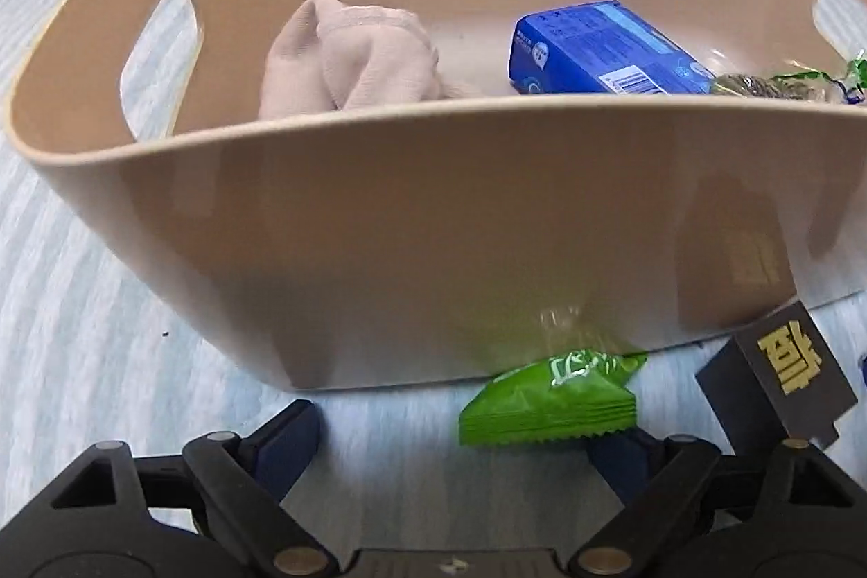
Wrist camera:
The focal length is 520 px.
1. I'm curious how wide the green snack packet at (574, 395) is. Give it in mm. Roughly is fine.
20 millimetres
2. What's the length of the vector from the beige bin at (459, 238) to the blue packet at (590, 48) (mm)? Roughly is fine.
157 millimetres
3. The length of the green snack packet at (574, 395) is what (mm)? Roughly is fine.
41 millimetres
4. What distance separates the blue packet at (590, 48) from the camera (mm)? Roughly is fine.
196 millimetres
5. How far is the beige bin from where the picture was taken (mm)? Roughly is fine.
82 millimetres
